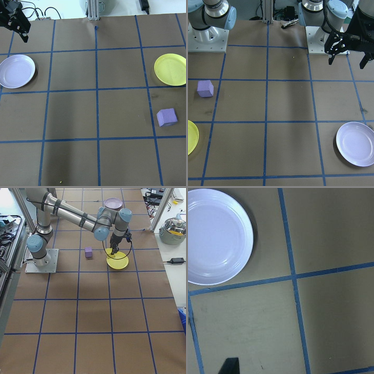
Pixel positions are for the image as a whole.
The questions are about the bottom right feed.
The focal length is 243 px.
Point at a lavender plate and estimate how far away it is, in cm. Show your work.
Pixel: (206, 236)
Edges: (205, 188), (205, 285)
Span in pixels = 285 - 188 = 97 px
True span ~ 19.8 cm
Distance from the camera = focal length * true span / span in pixels = 243 * 19.8 / 97 = 49.6 cm
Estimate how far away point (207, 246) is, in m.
0.523
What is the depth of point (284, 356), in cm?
55.0
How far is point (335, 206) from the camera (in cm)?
52.1
